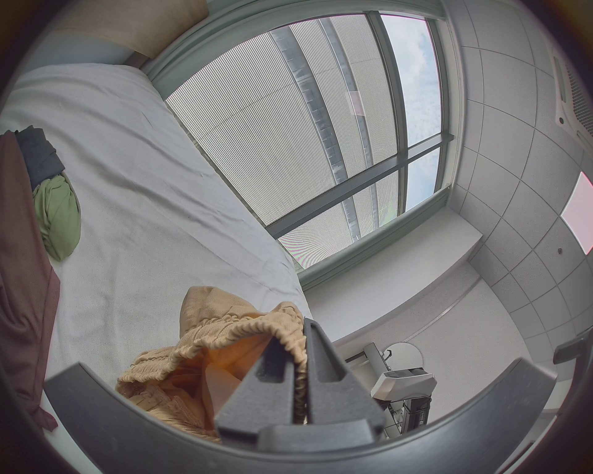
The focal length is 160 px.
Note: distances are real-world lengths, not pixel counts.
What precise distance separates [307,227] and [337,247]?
1.926 feet

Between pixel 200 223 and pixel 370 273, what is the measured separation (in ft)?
6.84

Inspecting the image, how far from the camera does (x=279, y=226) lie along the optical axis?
1.53m

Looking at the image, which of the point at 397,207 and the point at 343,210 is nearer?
the point at 343,210

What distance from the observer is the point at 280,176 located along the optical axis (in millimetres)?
1275

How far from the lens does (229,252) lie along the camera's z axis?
62.0cm

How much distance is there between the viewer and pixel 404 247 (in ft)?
6.63

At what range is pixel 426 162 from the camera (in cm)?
163.7

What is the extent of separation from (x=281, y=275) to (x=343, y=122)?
1.31 meters

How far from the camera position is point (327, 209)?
58.74 inches

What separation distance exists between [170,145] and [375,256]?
241.0 cm

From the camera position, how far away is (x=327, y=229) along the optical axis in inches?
68.18

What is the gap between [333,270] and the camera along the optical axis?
2022mm

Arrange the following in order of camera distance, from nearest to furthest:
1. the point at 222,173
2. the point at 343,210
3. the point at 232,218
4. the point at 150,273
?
the point at 150,273
the point at 232,218
the point at 222,173
the point at 343,210

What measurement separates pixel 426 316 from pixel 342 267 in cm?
163.8

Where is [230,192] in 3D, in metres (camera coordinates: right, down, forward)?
(-0.445, -0.299, 1.010)

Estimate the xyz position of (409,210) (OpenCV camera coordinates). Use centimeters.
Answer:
(151.9, -35.7, 186.5)

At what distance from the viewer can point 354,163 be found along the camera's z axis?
1.41 meters

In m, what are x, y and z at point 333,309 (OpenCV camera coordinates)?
(0.473, 0.934, 1.934)

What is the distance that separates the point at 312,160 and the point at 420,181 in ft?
5.49

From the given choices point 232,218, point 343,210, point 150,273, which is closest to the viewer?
point 150,273

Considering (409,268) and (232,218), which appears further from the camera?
(409,268)

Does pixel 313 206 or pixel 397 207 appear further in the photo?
pixel 397 207
